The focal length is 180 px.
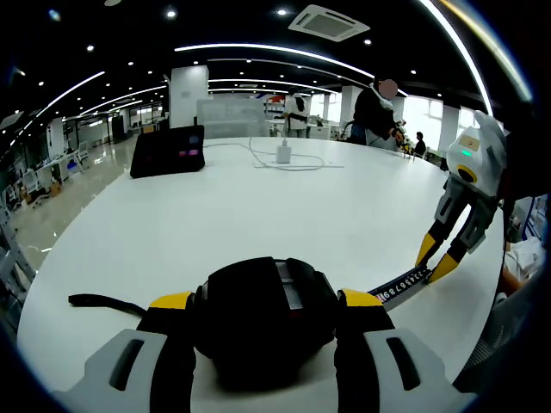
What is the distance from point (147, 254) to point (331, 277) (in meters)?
0.230

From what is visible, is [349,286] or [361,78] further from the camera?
[361,78]

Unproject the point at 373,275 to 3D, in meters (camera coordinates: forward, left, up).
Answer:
(0.185, -0.124, -0.081)

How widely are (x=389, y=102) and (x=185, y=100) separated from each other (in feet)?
14.116

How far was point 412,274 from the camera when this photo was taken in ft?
0.492

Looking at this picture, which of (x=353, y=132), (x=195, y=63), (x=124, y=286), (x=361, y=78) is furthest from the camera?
(x=361, y=78)

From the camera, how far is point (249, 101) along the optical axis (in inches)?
42.32

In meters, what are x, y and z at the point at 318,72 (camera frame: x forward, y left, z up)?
(4.389, -1.466, 4.252)

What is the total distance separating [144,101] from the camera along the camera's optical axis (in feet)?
13.320

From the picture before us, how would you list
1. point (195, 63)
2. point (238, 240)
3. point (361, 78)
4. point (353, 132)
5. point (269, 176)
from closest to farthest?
1. point (238, 240)
2. point (269, 176)
3. point (353, 132)
4. point (195, 63)
5. point (361, 78)

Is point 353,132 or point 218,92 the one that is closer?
point 353,132

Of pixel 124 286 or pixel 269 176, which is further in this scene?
pixel 269 176

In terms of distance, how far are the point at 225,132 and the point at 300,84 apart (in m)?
5.485

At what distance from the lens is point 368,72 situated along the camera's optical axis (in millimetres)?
3192

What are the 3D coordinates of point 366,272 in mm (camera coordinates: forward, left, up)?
(191, -116, -78)

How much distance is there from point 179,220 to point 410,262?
359 mm

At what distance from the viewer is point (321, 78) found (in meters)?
4.840

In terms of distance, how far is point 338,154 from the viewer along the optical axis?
792 millimetres

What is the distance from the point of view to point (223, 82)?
4.808 meters

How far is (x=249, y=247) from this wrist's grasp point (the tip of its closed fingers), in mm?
116

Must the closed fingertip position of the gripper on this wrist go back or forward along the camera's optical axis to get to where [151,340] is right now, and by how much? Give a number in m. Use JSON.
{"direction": "back", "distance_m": 0.069}

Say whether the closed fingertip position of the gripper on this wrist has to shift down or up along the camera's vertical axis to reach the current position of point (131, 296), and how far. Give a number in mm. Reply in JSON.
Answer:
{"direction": "down", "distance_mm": 35}

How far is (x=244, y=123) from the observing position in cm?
110.8

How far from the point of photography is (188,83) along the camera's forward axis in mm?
3347

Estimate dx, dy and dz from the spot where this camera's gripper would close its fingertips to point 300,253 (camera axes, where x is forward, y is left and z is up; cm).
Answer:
(10.5, -3.4, 0.3)

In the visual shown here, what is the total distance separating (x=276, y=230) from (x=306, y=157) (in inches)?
18.60

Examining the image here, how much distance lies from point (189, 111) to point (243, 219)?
4.600 m
